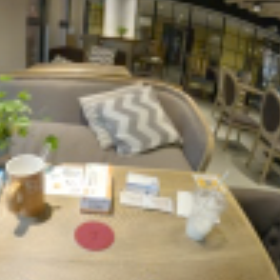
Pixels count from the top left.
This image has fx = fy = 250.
The distance of the spot at pixel x=232, y=150 from the patterned cushion @ x=129, y=118 is about two hundred fifteen centimetres.
The pale mug @ x=27, y=181 appears at a camera distance of forty-eight centimetres.
Of the red coaster @ x=95, y=235 and the patterned cushion @ x=129, y=118, the camera is farther from the patterned cushion.
The photo places the spot at pixel x=232, y=150 at a depth of three hundred fifteen centimetres.
Along the camera's viewing axis, the spot at pixel x=72, y=210 is fifty-nine centimetres out.
The spot at pixel x=61, y=32 appears at a camera distance of five hundred fifteen centimetres.
Measured from the camera, the spot at pixel x=249, y=67 is six hundred twenty-one centimetres away.
In this image, the depth of the spot at pixel x=150, y=67 is roughly five hundred forty-eight centimetres.
